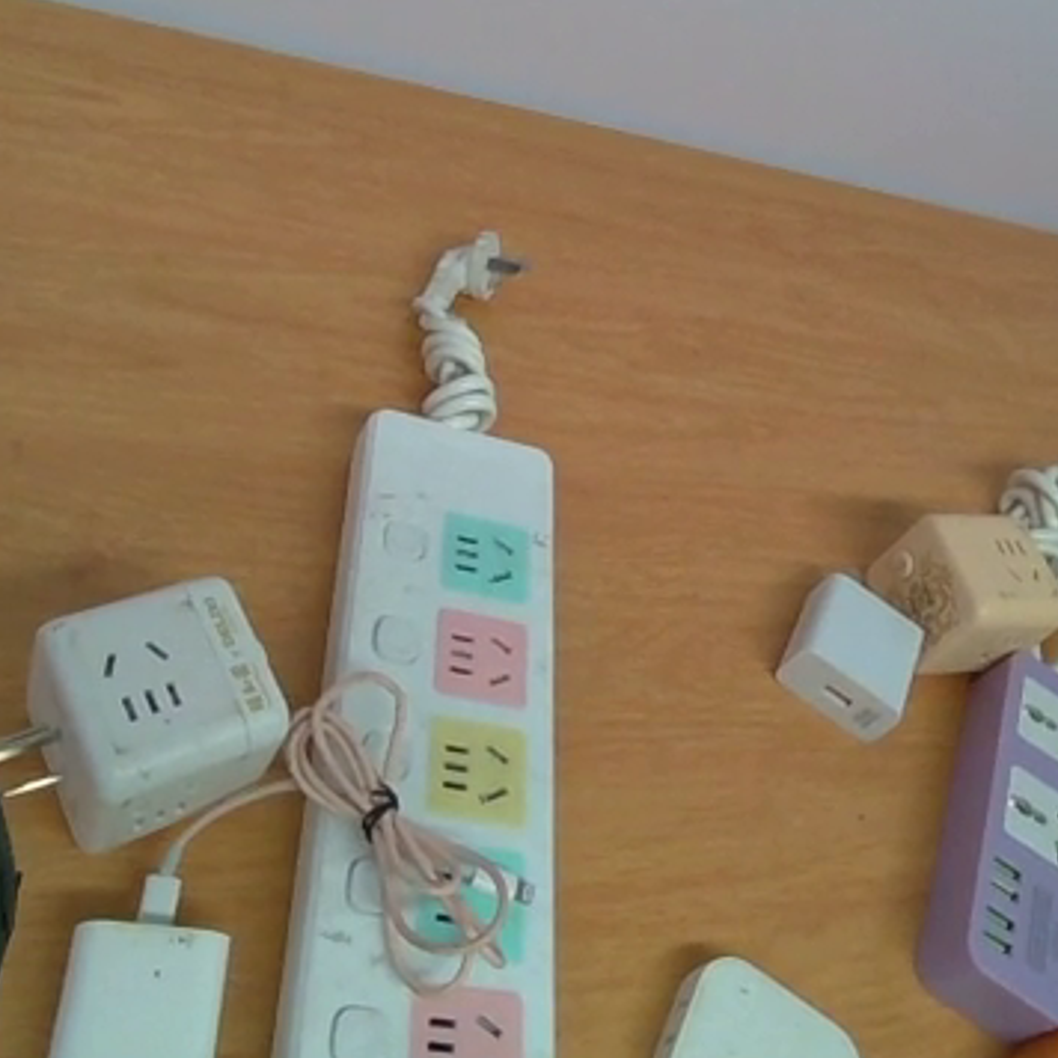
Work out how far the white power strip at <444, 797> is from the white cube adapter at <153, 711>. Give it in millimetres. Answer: The distance is about 99 mm.
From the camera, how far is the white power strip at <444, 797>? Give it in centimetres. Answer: It's about 37.1 cm away.
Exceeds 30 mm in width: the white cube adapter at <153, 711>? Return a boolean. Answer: true
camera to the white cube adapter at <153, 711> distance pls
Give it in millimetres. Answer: The depth is 322 mm.
